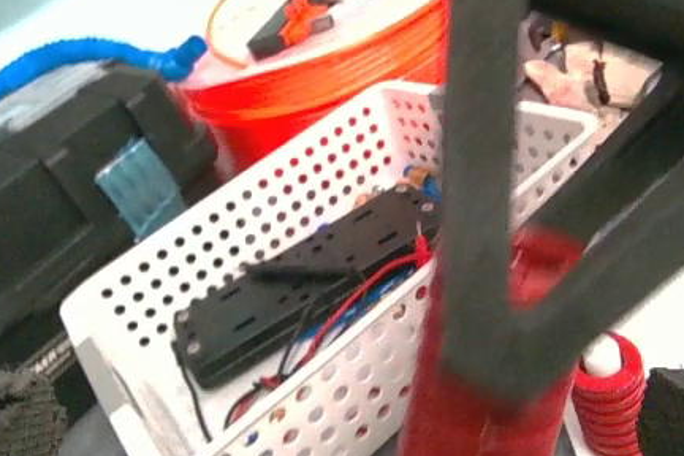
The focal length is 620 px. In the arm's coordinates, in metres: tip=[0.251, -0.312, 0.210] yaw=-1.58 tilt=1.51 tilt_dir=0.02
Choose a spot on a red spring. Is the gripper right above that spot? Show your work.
Red spring: pixel (475, 455)
Spot straight below the gripper: below the picture
Error right in the picture ≈ 0.017 m
Error up in the picture ≈ -0.002 m
Picture right, in the arm's axes = (cos(yaw), sin(yaw)) = (cos(-1.58), sin(-1.58)) = (-0.009, -1.000)
Picture up, in the arm's axes = (-sin(yaw), cos(yaw)) = (1.000, -0.009)
Move = error right · picture right + error up · picture up = 0.017 · (-0.009, -1.000) + (-0.002) · (1.000, -0.009) = (-0.002, -0.017) m
Goal = tip + move = (0.251, -0.312) + (-0.002, -0.017) = (0.249, -0.329) m
Distance to move = √((-0.002)² + (-0.017)²) = 0.017 m
Lined up (within 0.02 m)? 0.017 < 0.02, so yes
